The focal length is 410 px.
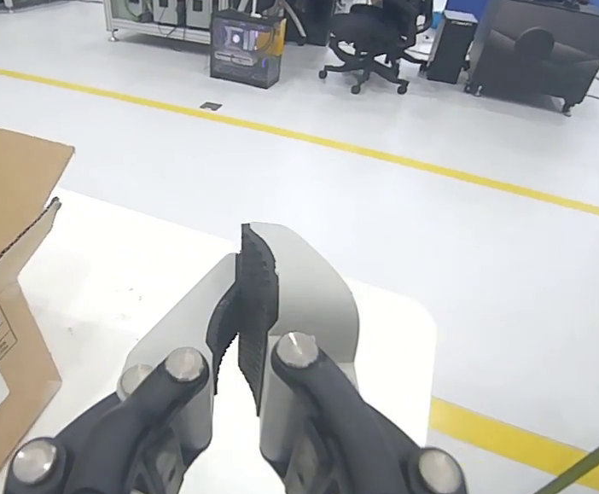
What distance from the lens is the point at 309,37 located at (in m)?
3.836

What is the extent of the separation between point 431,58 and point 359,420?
3.840 m

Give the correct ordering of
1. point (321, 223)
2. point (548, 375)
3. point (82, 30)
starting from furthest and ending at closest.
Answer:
point (82, 30) → point (321, 223) → point (548, 375)

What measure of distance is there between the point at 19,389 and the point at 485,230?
1.880 meters

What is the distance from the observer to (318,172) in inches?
81.02

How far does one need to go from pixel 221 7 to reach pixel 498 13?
1979 millimetres

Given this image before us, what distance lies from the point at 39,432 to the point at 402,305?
1.442ft

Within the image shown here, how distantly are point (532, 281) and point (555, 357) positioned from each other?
36.6cm

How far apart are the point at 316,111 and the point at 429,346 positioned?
7.714ft

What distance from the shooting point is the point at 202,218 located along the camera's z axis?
1.648 meters

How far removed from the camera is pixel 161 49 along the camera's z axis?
323.6 cm

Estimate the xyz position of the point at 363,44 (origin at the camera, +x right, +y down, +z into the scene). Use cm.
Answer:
(44.7, -143.7, 299.7)

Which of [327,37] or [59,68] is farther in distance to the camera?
[327,37]

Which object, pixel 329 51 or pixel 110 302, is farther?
pixel 329 51

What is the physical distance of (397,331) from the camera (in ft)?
1.698

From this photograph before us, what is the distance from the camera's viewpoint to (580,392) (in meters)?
1.275

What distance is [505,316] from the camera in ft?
4.860

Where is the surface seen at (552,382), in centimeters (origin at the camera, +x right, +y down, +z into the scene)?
(76.3, 41.4, 129.0)

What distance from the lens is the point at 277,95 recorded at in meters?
2.769

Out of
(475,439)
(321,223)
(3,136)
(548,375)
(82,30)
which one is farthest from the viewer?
(82,30)

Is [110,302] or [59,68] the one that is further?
[59,68]

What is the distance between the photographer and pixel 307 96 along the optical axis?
2807 millimetres

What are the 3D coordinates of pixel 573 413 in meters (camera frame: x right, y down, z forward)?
(0.783, 0.478, 1.212)
